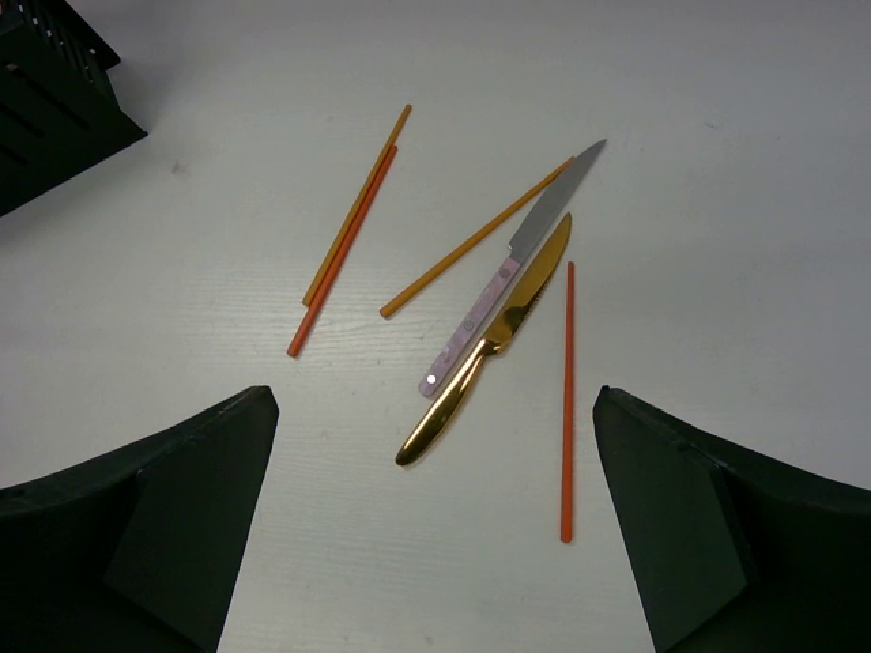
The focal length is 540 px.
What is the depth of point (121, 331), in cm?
42.7
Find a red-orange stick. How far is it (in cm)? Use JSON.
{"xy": [343, 250], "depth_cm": 40.9}
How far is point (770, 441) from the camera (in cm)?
32.4
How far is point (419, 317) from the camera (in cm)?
38.7
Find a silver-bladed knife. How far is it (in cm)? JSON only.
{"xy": [551, 203], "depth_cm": 39.2}
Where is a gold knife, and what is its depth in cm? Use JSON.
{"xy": [527, 291], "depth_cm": 37.4}
